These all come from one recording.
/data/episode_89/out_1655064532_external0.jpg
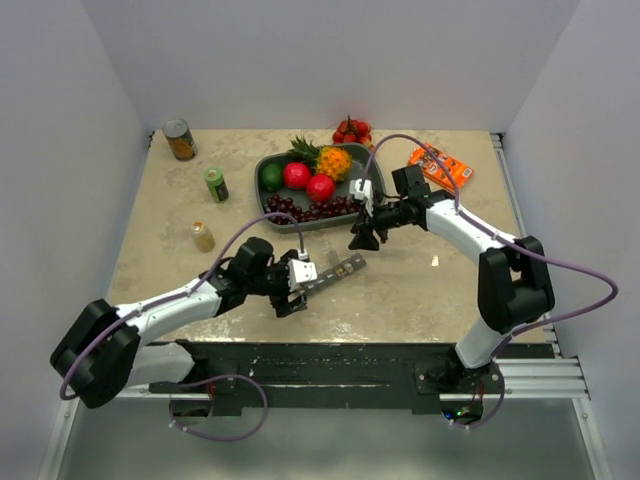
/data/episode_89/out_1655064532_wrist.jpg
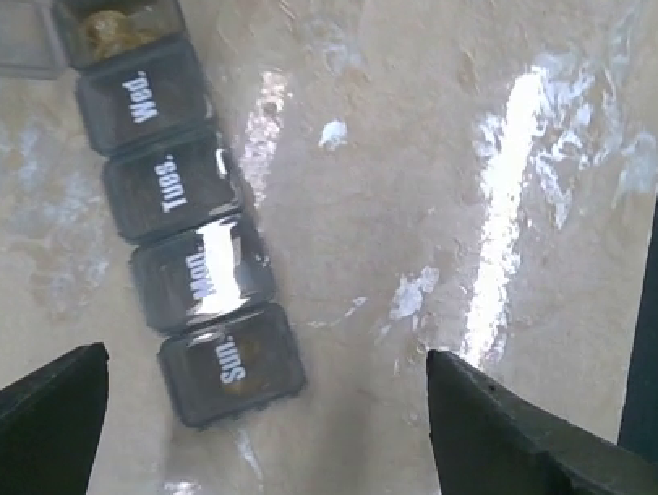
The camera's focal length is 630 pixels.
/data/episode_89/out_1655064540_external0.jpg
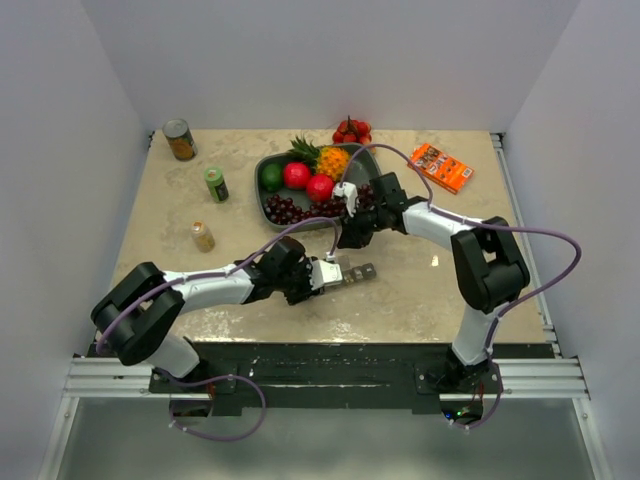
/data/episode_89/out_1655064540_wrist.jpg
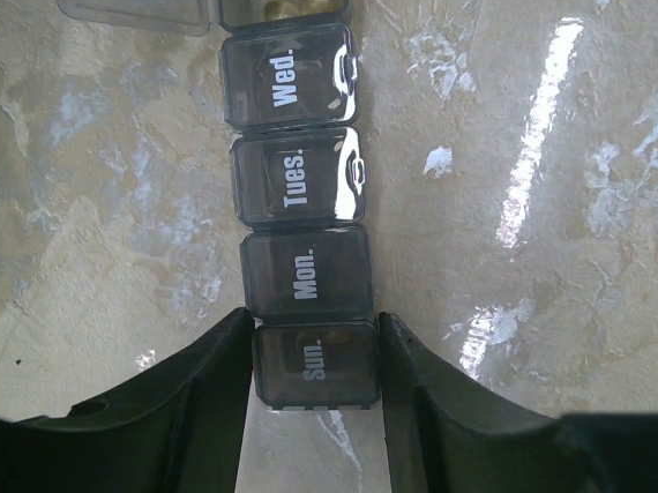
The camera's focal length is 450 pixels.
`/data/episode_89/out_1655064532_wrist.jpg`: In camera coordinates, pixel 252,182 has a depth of 8.3 in.
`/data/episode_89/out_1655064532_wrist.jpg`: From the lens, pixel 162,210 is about 7.3 in away.
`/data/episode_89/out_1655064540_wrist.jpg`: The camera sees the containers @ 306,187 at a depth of 5.1 in.
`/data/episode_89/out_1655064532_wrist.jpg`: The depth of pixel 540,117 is 8.4 in.
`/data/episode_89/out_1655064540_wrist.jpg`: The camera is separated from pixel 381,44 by 5.7 in.
